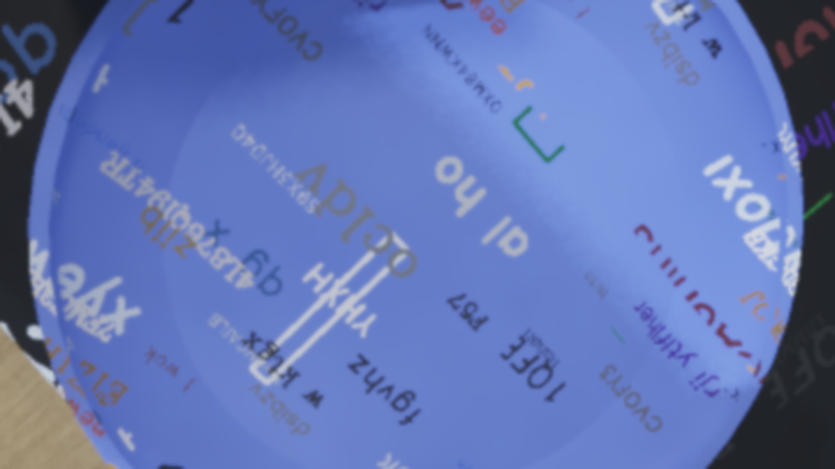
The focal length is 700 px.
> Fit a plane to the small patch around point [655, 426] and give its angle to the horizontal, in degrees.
30°
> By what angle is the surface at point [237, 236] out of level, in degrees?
0°
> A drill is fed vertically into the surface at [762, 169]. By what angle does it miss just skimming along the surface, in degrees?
48°
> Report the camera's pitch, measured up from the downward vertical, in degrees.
15°
